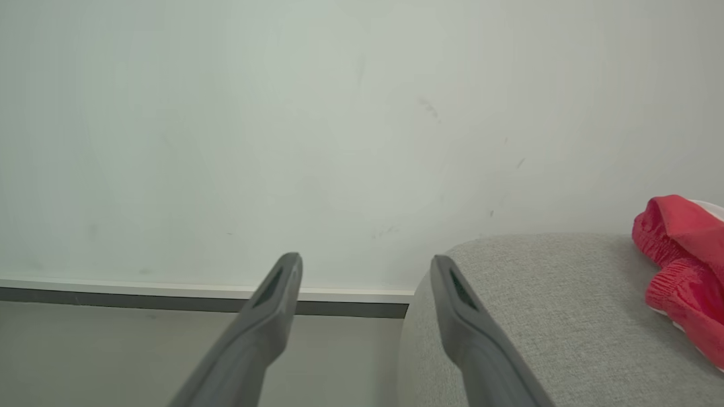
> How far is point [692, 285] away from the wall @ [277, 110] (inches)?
20.8 inches
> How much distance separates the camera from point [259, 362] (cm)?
7.5 centimetres
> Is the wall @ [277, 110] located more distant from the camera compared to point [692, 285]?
Yes
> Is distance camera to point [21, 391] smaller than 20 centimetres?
No
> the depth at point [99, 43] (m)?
0.514 metres
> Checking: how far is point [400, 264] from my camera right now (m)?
0.643 metres
